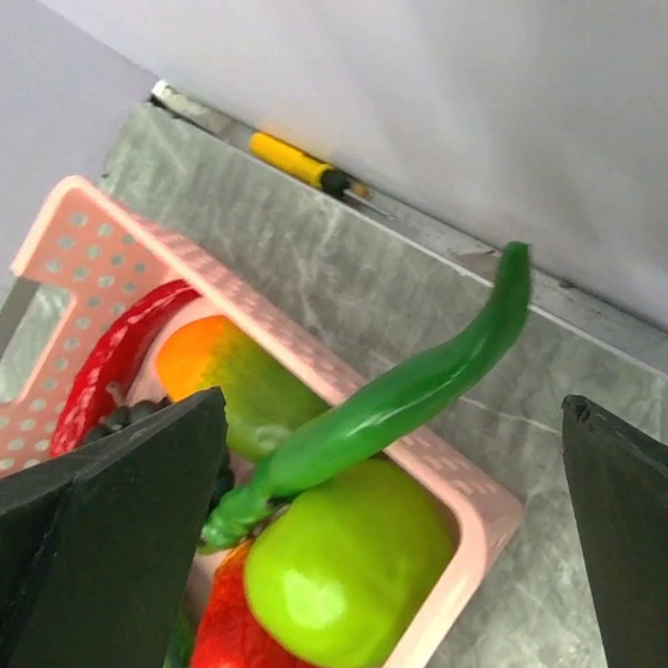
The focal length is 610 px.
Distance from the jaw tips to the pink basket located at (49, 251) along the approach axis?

~15.9 cm.

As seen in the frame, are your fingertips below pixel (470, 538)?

Nope.

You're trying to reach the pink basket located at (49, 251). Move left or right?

Left.

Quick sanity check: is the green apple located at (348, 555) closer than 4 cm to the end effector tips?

Nope.

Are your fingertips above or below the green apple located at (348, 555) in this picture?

Above.

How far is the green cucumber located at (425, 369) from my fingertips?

~2.8 cm.

